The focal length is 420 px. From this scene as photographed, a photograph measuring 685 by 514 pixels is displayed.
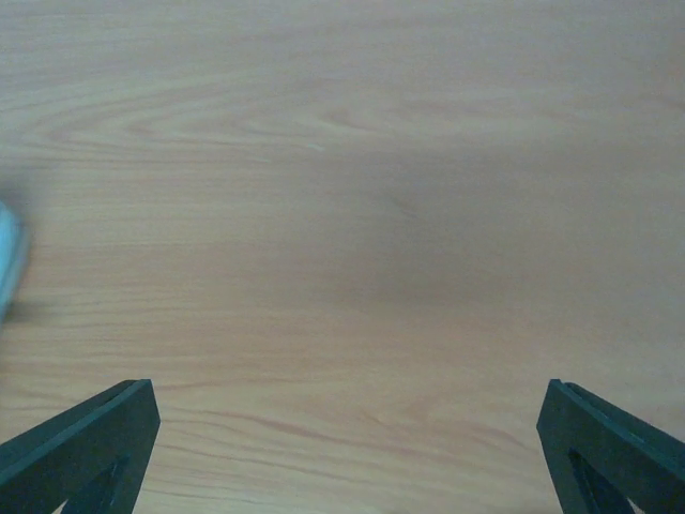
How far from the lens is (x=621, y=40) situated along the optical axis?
294mm

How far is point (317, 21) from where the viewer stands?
0.325m

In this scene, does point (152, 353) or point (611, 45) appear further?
point (611, 45)

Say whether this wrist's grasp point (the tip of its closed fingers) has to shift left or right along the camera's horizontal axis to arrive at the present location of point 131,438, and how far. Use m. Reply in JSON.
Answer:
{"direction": "left", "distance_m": 0.044}

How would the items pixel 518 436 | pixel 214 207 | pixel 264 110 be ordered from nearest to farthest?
pixel 518 436 → pixel 214 207 → pixel 264 110

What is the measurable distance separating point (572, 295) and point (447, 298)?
70 millimetres

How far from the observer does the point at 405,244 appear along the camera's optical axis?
0.256 meters

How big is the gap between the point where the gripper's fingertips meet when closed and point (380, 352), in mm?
143

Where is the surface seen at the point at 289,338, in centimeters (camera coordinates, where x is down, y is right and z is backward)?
(4.8, -3.1, -24.3)

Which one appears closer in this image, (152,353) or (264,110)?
(152,353)

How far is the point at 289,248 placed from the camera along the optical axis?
0.262 metres

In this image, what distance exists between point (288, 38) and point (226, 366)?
248mm

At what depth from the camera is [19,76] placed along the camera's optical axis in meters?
0.335

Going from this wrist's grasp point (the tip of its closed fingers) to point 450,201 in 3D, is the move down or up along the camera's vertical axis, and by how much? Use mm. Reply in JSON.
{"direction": "up", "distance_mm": 68}

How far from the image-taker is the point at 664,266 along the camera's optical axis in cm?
23.7

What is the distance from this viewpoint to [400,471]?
0.213m

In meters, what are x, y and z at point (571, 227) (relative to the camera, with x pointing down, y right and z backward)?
(-0.017, 0.137, -0.250)

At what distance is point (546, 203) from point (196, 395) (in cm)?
23.7

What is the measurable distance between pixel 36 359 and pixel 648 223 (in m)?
0.376

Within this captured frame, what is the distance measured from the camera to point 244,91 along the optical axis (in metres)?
0.308

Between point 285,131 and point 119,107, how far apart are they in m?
0.133

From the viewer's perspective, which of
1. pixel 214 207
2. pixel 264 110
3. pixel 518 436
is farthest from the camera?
pixel 264 110

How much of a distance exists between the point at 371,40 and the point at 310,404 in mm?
261

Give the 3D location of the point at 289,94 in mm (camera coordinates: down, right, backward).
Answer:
(-117, -39, -303)

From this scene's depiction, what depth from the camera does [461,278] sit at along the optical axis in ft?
0.805

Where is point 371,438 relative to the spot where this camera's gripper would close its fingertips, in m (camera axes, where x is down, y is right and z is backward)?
(0.062, 0.014, -0.125)

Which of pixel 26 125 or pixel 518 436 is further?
pixel 26 125
